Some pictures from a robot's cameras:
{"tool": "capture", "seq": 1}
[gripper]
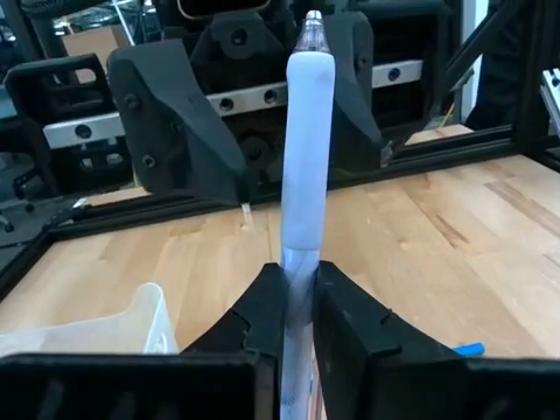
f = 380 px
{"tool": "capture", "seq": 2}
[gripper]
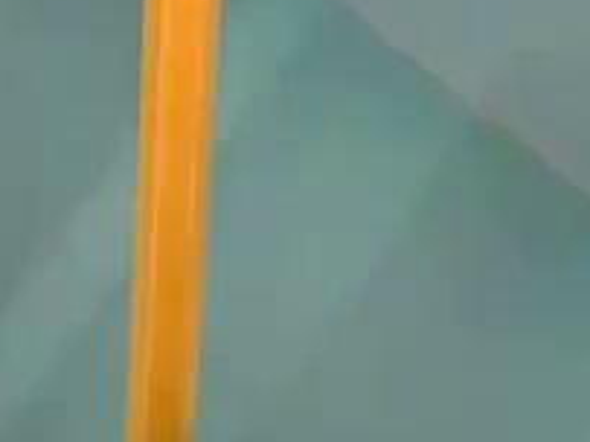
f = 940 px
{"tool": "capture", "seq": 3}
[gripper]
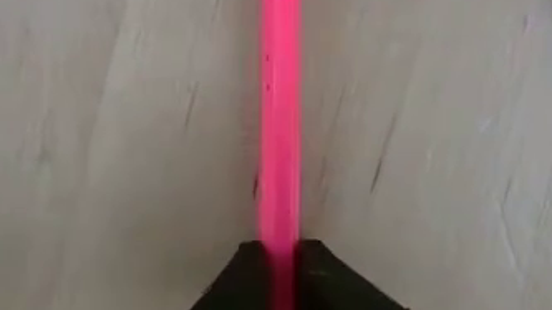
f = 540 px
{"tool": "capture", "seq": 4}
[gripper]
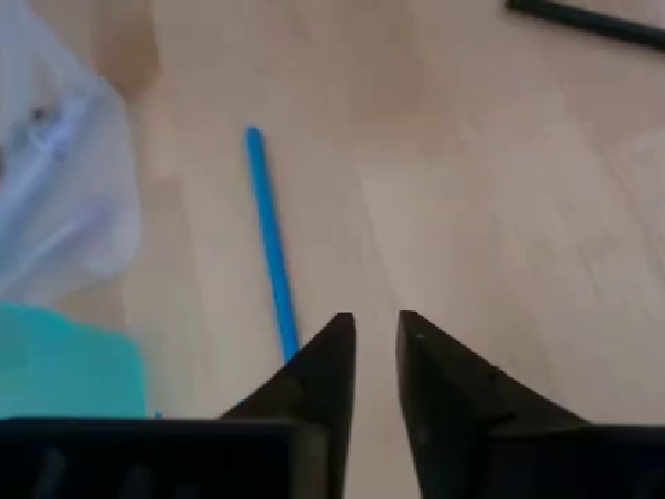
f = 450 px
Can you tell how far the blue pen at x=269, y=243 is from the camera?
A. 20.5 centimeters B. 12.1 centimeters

A. 20.5 centimeters

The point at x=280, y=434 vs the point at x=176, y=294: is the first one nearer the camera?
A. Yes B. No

A. Yes

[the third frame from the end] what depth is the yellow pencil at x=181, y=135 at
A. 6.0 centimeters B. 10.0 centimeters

B. 10.0 centimeters

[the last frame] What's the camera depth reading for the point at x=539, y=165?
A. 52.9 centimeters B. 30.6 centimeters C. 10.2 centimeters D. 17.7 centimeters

D. 17.7 centimeters

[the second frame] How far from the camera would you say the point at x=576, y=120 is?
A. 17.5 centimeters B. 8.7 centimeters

A. 17.5 centimeters

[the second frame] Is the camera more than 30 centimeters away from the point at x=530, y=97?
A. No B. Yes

A. No

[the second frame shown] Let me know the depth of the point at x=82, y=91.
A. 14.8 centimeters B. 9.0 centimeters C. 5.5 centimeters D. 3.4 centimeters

A. 14.8 centimeters

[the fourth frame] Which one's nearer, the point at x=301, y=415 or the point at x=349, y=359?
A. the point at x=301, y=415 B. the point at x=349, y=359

A. the point at x=301, y=415

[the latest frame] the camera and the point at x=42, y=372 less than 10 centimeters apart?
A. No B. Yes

A. No

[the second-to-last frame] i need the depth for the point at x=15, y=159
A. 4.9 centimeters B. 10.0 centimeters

B. 10.0 centimeters

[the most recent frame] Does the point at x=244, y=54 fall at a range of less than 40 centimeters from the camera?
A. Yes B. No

A. Yes

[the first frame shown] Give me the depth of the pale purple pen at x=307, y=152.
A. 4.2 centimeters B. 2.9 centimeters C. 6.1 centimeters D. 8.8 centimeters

D. 8.8 centimeters

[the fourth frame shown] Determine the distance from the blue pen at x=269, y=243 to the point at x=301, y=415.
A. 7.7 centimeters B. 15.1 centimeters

B. 15.1 centimeters

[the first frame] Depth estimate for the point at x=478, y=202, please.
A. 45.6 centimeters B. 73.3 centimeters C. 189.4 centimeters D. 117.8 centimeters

A. 45.6 centimeters

